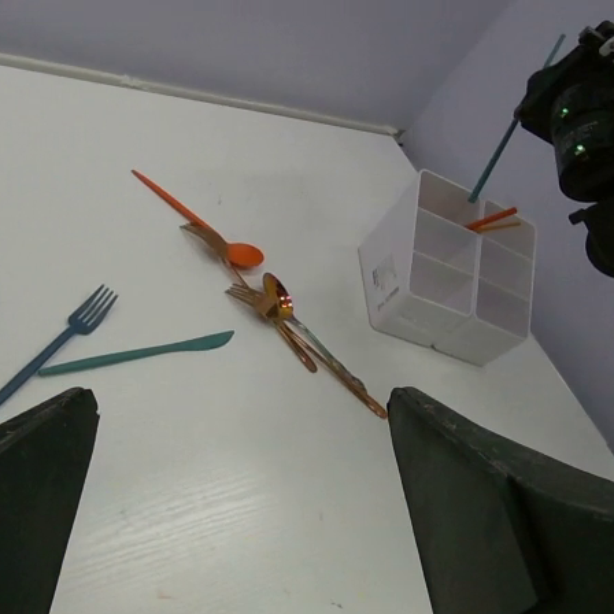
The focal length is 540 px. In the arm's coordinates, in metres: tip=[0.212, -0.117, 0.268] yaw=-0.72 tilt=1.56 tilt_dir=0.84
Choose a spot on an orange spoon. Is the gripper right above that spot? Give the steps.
Orange spoon: pixel (246, 256)
Spot straight below the gripper: (66, 595)
Offset right in the picture ~ 0.112 m
Offset up in the picture ~ 0.341 m
Picture right, in the arm's axes = (cos(yaw), sin(yaw)) = (cos(-0.72), sin(-0.72)) = (0.752, -0.659)
Picture up, in the arm's axes = (-sin(yaw), cos(yaw)) = (0.659, 0.752)
Move = offset right * picture right + offset up * picture up = 0.112 * (0.752, -0.659) + 0.341 * (0.659, 0.752) = (0.309, 0.183) m
Target = tip + move = (0.212, -0.117) + (0.309, 0.183) = (0.521, 0.066) m
Distance to move = sqrt(0.309**2 + 0.183**2) = 0.359 m
Lined up (within 0.02 m)? 0.359 >= 0.02, so no
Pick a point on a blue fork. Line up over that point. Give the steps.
Blue fork: pixel (84, 321)
Spot straight below the gripper: (66, 595)
Offset right in the picture ~ -0.030 m (measured parallel to the ground, though from here the point appears right of the landing spot)
Offset up in the picture ~ 0.209 m
Picture right, in the arm's axes = (cos(yaw), sin(yaw)) = (cos(-0.72), sin(-0.72)) = (0.752, -0.659)
Picture up, in the arm's axes = (-sin(yaw), cos(yaw)) = (0.659, 0.752)
Move = offset right * picture right + offset up * picture up = -0.030 * (0.752, -0.659) + 0.209 * (0.659, 0.752) = (0.115, 0.177) m
Target = tip + move = (0.212, -0.117) + (0.115, 0.177) = (0.327, 0.060) m
Distance to move = sqrt(0.115**2 + 0.177**2) = 0.211 m
Lined up to begin with (within 0.02 m)? 0.211 >= 0.02, so no
